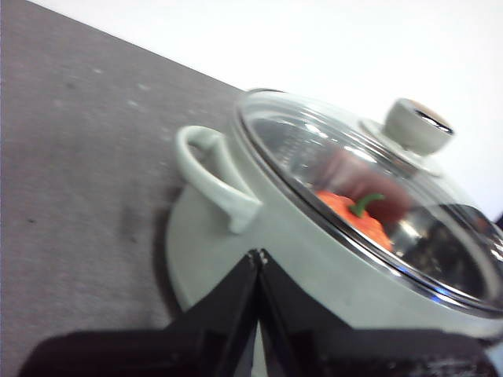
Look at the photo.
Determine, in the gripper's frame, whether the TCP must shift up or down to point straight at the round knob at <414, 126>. Up
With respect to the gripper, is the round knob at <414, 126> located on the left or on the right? Right
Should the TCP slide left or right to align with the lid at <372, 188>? Right
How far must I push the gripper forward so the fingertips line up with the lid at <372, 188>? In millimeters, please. 182 millimeters
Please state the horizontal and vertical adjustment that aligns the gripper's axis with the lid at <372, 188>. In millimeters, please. 102 millimeters right; 39 millimeters down
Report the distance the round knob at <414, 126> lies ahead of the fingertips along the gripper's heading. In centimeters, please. 12.0 centimeters
